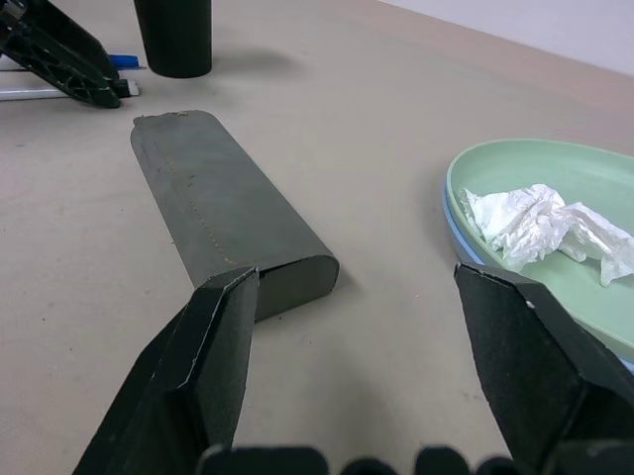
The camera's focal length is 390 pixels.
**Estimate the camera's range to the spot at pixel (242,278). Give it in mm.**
91 millimeters

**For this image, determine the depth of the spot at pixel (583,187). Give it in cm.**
25.9 centimeters

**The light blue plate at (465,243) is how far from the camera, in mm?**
183 millimeters

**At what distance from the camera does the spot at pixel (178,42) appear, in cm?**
34.3 centimeters

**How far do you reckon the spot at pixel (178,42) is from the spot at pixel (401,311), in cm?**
31.0 centimeters

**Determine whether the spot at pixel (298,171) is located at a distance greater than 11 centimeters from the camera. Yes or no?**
yes

